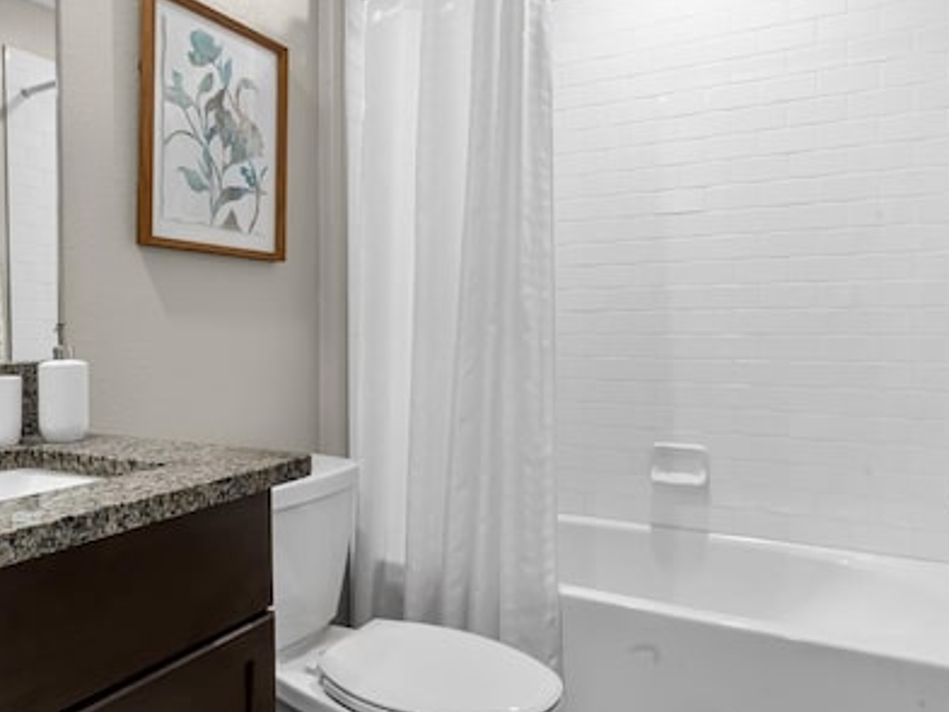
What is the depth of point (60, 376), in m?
1.335
